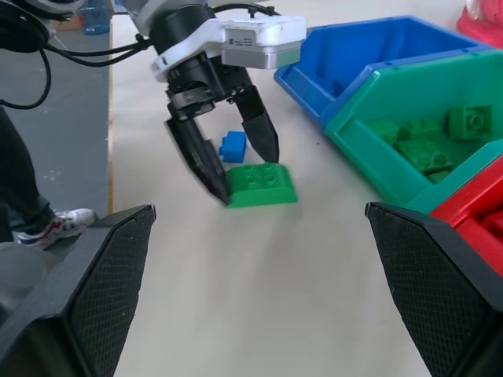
**Question:** Tell me how wide the small blue block is. Use cm. Reply in plain English.
**Answer:** I'd say 2.4 cm.

**Question:** what depth is the small blue block at
Use cm. Reply in plain English.
**Answer:** That's 28.6 cm.

